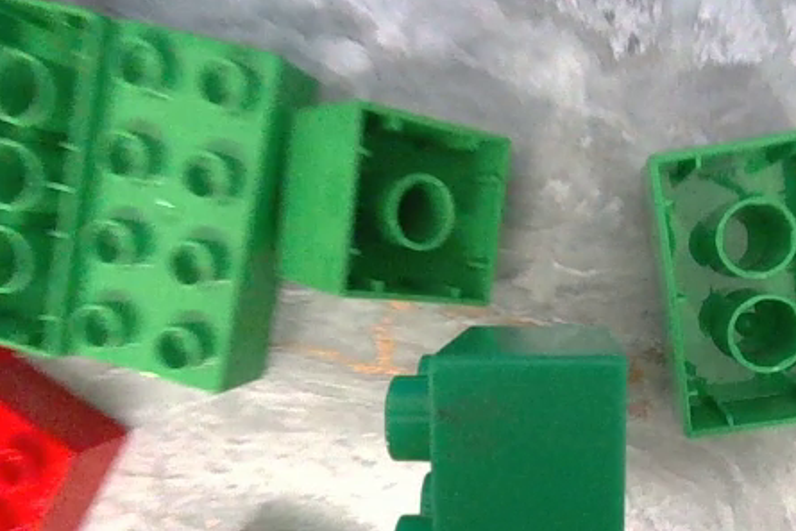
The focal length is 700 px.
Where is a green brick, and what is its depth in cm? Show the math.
Location: (396, 192)
Endpoints: (286, 189), (500, 218)
Span in pixels = √((500 - 286)² + (218 - 189)²) = 216 px
True span ≈ 4.0 cm
Distance = focal length · true span / span in pixels = 700 · 4.0 / 216 = 13.0 cm
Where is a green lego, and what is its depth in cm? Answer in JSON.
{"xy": [757, 215], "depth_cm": 12.4}
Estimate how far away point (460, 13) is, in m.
0.135
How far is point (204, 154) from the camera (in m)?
0.122
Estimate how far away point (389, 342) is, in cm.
14.7
